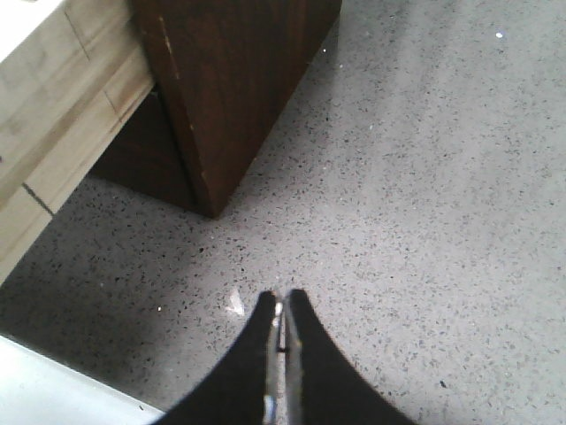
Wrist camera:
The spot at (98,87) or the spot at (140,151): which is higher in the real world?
the spot at (98,87)
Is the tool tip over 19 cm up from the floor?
no
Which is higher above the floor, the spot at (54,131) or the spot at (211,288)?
the spot at (54,131)
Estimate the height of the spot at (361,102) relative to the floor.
0.0 cm
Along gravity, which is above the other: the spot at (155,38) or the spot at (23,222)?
the spot at (155,38)
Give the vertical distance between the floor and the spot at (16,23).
17.5 cm
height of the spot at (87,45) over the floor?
15.7 cm
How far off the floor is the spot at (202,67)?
11.8 cm
